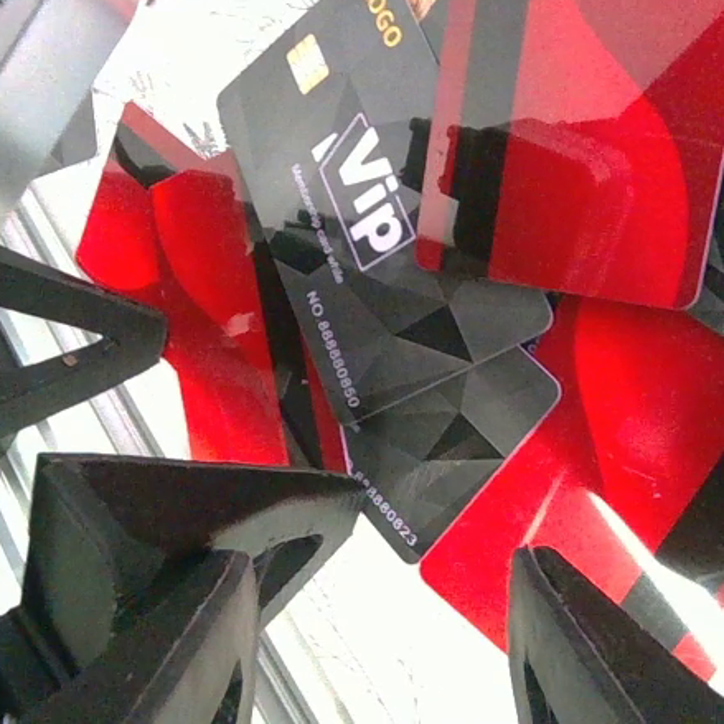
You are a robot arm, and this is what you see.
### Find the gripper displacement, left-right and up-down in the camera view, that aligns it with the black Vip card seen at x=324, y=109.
Left by 1.6 centimetres; up by 4.9 centimetres

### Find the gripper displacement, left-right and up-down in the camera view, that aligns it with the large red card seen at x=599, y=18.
Right by 3.4 centimetres; up by 6.9 centimetres

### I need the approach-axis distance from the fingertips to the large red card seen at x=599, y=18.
6.0 centimetres

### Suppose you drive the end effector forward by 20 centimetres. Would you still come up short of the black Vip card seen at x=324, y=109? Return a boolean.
False

